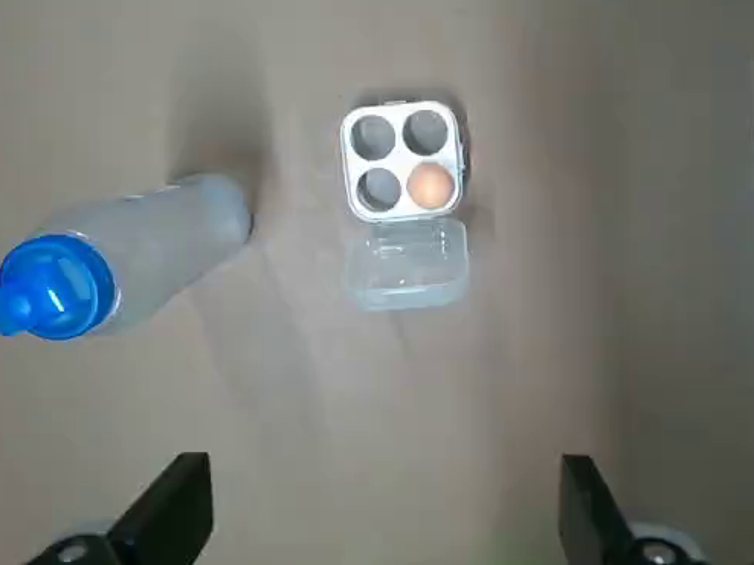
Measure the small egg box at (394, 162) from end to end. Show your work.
Real size: about 10.7 cm
Edge pixels: (343, 168), (463, 154)
Size in the image = sqrt((463 - 343)^2 + (168 - 154)^2) = 121 px
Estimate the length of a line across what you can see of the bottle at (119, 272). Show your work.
Real size: about 8.8 cm
Edge pixels: (101, 201), (133, 324)
Size in the image = sqrt((133 - 101)^2 + (324 - 201)^2) = 127 px
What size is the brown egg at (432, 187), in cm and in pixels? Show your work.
Real size: about 4.0 cm
Edge pixels: (412, 172), (448, 199)
Size in the image = sqrt((448 - 412)^2 + (199 - 172)^2) = 45 px
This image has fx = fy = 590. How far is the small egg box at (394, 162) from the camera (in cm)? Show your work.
Depth = focal length * real size / size in the image = 590 * 10.7 / 121 = 52.2 cm
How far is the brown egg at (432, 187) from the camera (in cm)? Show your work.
Depth = focal length * real size / size in the image = 590 * 4.0 / 45 = 52.4 cm
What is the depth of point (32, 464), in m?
0.653
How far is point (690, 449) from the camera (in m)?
0.619
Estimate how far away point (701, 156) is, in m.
0.543
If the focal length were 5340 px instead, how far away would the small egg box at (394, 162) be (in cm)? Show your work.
Depth = focal length * real size / size in the image = 5340 * 10.7 / 121 = 472.2 cm
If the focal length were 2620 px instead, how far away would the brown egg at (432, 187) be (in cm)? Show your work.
Depth = focal length * real size / size in the image = 2620 * 4.0 / 45 = 232.9 cm
